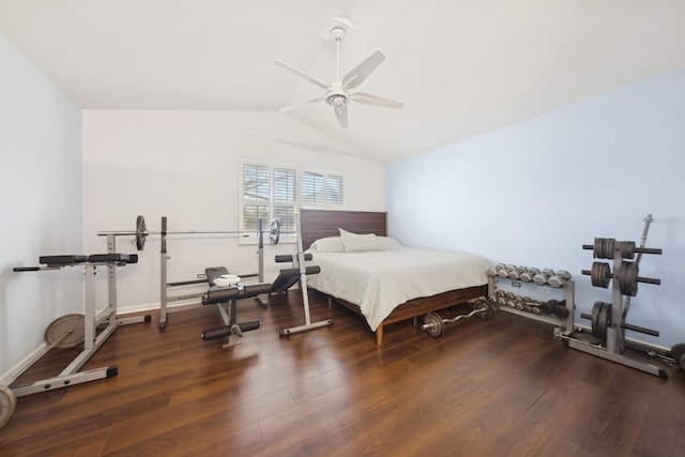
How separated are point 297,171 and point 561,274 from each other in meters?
3.96

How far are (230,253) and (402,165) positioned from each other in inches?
144

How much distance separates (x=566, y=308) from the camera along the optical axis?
8.31 feet

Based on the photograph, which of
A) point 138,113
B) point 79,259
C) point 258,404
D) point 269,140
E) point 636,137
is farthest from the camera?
point 269,140

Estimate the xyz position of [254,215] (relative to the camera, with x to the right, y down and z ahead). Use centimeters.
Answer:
(-146, -21, 396)

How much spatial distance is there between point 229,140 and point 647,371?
16.9 ft

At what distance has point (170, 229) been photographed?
3.31 metres

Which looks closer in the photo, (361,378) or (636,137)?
(361,378)

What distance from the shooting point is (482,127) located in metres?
3.40

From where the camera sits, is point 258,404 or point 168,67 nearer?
point 258,404

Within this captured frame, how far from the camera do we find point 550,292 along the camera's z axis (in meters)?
2.87

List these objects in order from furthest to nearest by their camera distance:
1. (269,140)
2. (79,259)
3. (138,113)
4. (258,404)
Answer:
1. (269,140)
2. (138,113)
3. (79,259)
4. (258,404)

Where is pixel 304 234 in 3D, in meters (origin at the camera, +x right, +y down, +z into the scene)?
(-0.68, 0.12, 4.29)

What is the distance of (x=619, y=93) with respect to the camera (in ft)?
7.82

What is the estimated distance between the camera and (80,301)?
8.96ft

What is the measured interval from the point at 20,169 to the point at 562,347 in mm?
4889

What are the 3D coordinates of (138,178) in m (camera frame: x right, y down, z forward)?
(-2.66, -0.66, 3.12)

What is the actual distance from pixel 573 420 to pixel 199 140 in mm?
4694

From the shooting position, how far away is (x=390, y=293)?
2.33 metres

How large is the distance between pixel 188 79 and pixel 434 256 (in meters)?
3.67

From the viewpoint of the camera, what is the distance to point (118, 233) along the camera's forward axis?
2.62 meters

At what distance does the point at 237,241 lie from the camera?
150 inches

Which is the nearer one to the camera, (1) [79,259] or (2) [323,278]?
(1) [79,259]
